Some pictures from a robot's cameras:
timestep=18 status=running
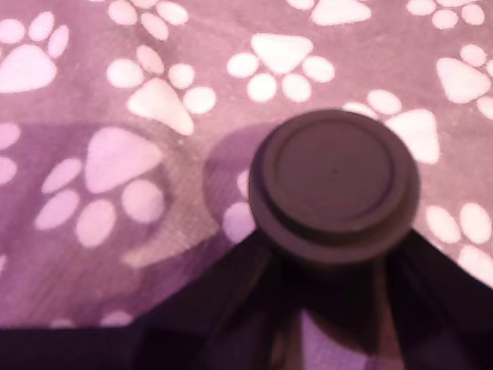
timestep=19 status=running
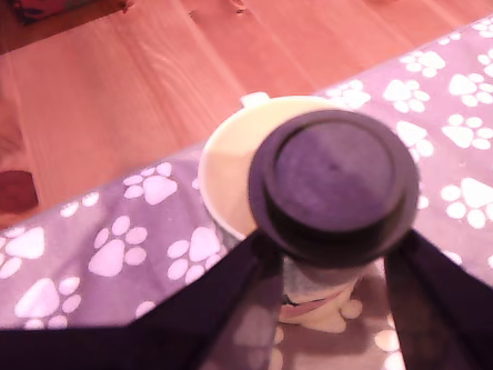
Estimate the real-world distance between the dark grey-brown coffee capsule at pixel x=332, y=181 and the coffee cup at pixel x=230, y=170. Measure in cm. 13.4
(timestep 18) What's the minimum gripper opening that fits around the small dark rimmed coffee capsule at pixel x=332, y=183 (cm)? 3.4
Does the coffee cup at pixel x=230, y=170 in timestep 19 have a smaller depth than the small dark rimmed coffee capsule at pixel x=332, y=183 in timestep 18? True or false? False.
